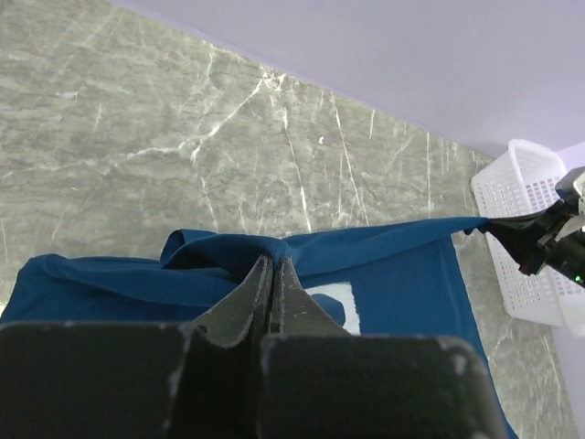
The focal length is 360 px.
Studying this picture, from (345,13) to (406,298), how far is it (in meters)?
0.375

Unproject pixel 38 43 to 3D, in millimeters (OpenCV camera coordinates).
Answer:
(-227, -160, 318)

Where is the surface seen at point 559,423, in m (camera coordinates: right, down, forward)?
(0.503, 0.378, 0.664)

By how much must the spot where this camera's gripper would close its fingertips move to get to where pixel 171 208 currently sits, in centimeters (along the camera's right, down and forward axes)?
(-11.1, -3.1, 19.8)

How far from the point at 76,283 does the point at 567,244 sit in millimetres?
519

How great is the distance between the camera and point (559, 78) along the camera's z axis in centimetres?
55.4

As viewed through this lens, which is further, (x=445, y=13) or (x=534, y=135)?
(x=534, y=135)

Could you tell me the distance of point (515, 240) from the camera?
49.2 cm

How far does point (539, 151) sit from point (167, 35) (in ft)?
2.323

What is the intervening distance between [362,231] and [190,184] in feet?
0.763

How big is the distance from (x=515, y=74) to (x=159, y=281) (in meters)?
0.581

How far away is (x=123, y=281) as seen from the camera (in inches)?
10.42

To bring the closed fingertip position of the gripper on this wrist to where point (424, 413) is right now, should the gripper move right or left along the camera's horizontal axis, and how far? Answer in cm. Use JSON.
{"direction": "right", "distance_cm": 1.7}

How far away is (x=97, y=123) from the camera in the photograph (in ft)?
1.078

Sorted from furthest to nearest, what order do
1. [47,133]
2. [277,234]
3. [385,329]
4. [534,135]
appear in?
[534,135] > [385,329] > [277,234] > [47,133]

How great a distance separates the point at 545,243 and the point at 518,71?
276mm

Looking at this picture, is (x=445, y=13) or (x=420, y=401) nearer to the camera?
(x=420, y=401)

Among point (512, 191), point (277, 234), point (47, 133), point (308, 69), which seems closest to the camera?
point (47, 133)

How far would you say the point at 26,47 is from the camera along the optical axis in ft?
1.022

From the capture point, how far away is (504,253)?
0.654 meters

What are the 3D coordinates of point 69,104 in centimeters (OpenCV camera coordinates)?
(-20.0, -10.5, 31.9)

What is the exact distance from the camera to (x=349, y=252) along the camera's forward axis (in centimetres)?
44.8

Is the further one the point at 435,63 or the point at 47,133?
the point at 435,63

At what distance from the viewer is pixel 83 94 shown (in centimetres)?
32.9

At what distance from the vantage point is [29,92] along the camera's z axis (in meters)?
0.303

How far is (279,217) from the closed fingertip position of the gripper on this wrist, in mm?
272

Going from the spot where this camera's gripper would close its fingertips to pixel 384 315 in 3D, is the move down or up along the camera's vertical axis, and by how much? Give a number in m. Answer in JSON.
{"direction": "down", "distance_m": 0.106}
